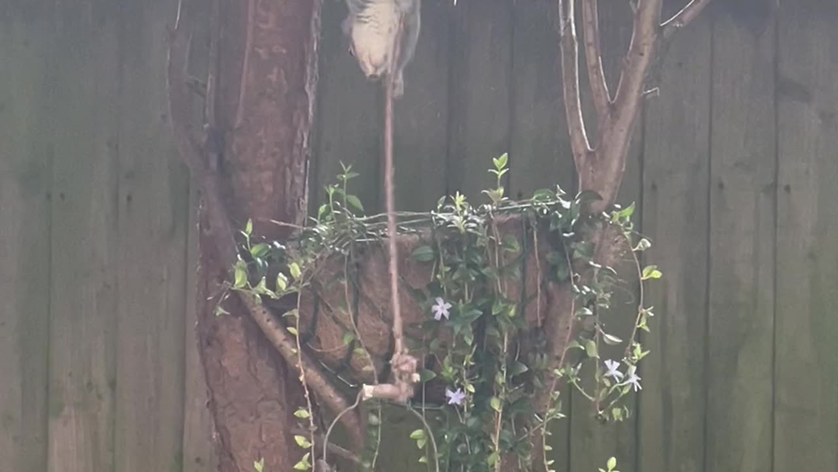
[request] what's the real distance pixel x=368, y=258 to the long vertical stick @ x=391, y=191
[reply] In the real scene, pixel x=368, y=258 and the long vertical stick @ x=391, y=191 are separated by 0.14 m, point to point.
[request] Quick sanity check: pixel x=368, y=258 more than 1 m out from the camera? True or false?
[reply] true
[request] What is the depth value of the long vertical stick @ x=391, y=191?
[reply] The camera depth at the long vertical stick @ x=391, y=191 is 2.22 m.
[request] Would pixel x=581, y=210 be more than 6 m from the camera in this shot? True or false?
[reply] false
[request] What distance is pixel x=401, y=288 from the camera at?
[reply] From the lens, pixel x=401, y=288 is about 2.31 m away.
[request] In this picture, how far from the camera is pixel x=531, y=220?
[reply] The z-distance from the camera to pixel x=531, y=220 is 2.29 m.
